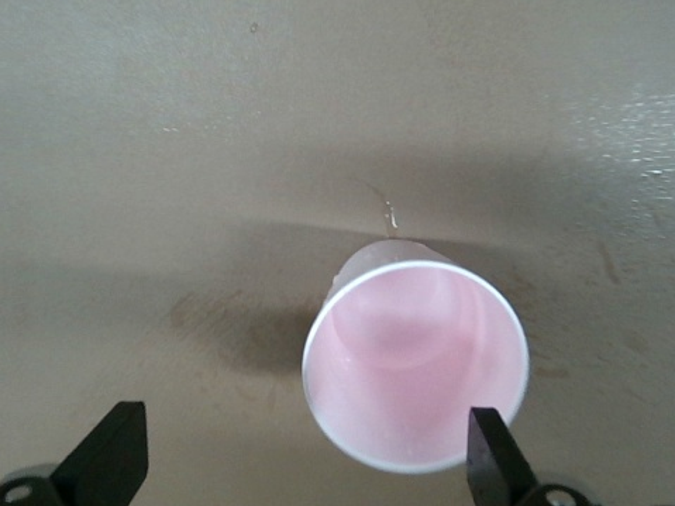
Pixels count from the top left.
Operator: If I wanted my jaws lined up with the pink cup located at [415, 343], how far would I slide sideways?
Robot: right: 45 millimetres
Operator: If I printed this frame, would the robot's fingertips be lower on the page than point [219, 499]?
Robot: no
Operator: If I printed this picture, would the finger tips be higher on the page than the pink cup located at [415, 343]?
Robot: no
